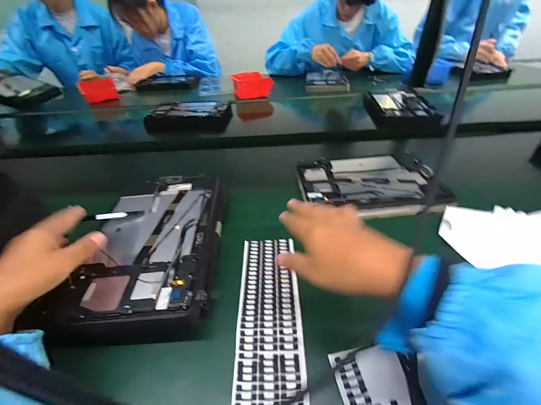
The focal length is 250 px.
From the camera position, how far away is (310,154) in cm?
99.6

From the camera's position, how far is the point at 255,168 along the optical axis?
3.103ft

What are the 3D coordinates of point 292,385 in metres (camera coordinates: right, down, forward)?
(0.021, 0.172, 0.238)

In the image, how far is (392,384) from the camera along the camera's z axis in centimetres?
23.1

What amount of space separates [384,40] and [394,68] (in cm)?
11.7

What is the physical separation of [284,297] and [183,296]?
11.6 cm

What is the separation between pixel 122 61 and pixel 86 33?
0.533ft

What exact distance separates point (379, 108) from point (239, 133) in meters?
0.503

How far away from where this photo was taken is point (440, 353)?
0.147 m

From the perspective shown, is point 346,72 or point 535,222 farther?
point 346,72

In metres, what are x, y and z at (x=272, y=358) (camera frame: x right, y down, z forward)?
(0.002, 0.158, 0.257)

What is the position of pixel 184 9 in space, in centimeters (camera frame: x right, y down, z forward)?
(-37.7, -84.4, 110.9)

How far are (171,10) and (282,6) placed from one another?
91.7 centimetres

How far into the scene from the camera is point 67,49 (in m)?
1.138

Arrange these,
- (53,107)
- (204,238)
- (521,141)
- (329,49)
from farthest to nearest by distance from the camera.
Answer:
(53,107) > (329,49) > (521,141) > (204,238)

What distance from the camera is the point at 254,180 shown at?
94.8 centimetres

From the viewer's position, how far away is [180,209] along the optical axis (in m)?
0.367

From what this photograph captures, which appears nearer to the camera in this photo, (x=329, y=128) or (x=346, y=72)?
(x=346, y=72)

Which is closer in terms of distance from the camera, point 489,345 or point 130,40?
point 489,345

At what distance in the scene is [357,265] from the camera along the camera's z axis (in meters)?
0.188

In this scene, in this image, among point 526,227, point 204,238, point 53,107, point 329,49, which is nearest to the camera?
point 204,238

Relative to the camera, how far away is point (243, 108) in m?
0.926

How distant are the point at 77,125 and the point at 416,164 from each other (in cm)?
146.7
